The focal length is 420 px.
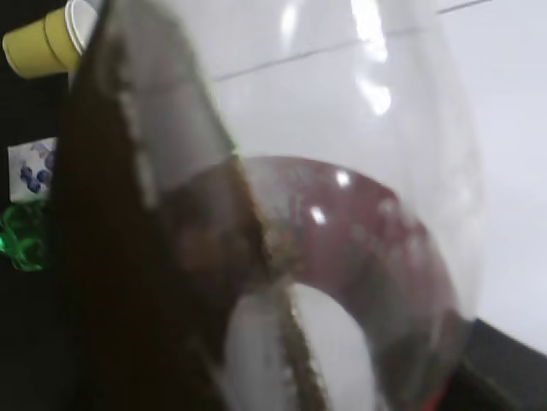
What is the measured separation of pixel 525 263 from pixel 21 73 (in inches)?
22.23

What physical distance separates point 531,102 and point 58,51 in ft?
1.71

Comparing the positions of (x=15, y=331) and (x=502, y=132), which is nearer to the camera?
(x=15, y=331)

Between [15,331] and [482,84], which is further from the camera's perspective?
[482,84]

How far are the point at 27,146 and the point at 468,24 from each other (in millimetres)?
522

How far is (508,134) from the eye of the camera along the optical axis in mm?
487

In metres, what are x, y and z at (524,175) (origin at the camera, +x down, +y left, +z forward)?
(-0.015, -0.276, 0.469)

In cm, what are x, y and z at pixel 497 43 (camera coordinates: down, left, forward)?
(-18.0, -27.3, 52.1)

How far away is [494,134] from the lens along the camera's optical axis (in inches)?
19.29

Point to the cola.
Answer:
[153, 257]

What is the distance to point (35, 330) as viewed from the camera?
376mm

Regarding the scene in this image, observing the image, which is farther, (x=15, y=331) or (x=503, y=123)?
(x=503, y=123)

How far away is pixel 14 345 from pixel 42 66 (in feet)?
0.90

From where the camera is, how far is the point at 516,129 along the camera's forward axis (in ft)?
1.59

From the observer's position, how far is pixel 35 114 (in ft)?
1.45

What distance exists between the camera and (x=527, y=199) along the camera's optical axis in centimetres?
46.2

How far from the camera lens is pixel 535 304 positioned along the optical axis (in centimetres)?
43.3

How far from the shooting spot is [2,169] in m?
0.39
